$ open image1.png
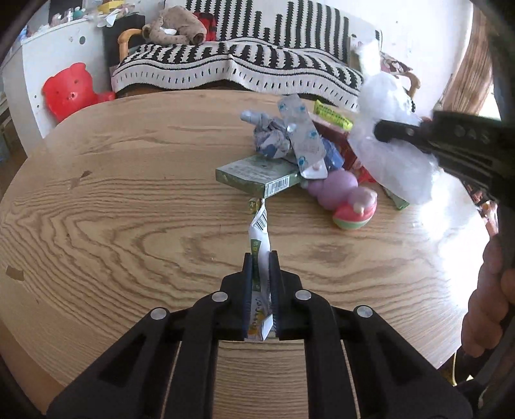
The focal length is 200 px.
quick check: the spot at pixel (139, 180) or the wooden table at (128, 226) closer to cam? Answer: wooden table at (128, 226)
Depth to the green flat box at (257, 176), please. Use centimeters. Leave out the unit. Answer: 16.6
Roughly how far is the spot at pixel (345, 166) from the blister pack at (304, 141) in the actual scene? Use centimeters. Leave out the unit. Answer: 9.8
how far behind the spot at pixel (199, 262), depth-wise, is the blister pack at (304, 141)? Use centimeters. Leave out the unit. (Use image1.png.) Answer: 2.8
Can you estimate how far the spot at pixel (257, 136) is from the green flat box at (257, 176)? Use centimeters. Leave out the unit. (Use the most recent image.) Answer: 7.8
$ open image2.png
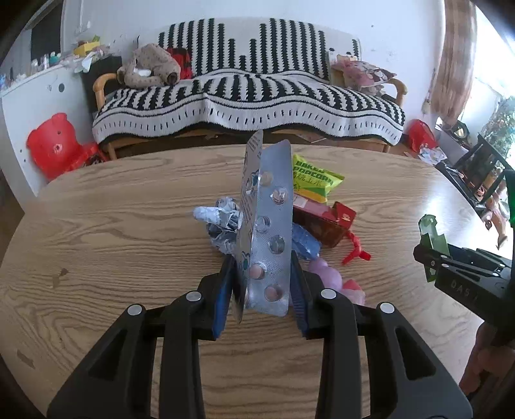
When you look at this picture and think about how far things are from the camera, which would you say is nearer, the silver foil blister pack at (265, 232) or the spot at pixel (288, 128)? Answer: silver foil blister pack at (265, 232)
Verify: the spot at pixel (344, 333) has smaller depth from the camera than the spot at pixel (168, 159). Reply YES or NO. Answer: YES
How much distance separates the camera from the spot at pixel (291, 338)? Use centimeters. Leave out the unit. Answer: 14.9
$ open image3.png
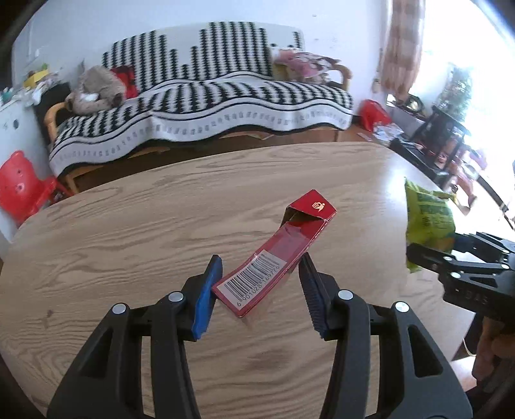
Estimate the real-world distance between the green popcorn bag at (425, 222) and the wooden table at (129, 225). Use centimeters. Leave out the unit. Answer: 37.9
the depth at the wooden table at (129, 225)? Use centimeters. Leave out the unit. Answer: 25.9
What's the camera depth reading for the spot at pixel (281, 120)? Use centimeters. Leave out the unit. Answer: 85.5
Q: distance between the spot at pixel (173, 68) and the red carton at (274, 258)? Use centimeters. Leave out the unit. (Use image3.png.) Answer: 132.7
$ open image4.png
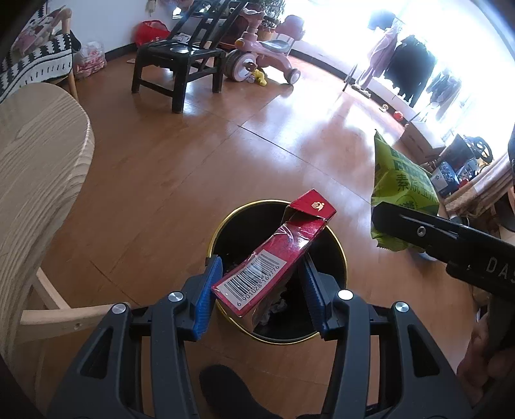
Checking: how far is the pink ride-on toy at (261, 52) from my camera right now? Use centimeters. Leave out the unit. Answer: 102.7
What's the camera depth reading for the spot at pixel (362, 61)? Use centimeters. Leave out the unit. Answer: 157.7
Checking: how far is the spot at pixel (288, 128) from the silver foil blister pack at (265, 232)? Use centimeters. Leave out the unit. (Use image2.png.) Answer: 80.7
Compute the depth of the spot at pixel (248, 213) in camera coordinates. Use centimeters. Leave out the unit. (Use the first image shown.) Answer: 19.0
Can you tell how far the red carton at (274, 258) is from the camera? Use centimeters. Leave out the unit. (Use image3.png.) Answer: 10.5
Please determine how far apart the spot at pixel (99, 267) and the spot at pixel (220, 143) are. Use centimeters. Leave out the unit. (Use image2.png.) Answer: 75.2
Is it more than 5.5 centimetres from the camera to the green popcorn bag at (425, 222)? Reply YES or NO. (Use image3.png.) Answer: YES
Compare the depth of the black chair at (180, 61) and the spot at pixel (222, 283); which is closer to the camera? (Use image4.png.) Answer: spot at pixel (222, 283)
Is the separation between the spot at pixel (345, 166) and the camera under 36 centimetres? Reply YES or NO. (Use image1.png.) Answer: YES
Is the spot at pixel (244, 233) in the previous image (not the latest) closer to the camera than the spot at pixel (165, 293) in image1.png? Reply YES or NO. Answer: NO
